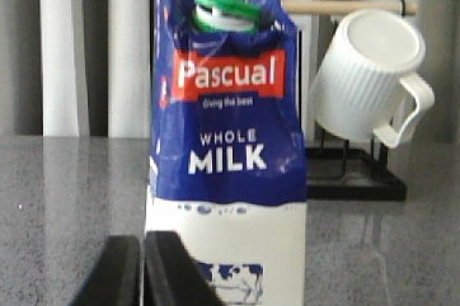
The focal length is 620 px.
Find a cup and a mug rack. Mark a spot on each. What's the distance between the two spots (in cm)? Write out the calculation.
Cup: pixel (366, 74), depth ≈ 53.1 cm
Mug rack: pixel (345, 170), depth ≈ 63.8 cm
Difference across the image ≈ 9.2 cm
Depth difference = 63.8 - 53.1 = 10.7 cm
Straight-line distance = √(difference across the image² + depth difference²) = √(9.2² + 10.7²) = 14.1 cm
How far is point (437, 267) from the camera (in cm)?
45.8
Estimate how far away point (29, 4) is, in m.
0.786
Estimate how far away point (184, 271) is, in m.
0.096
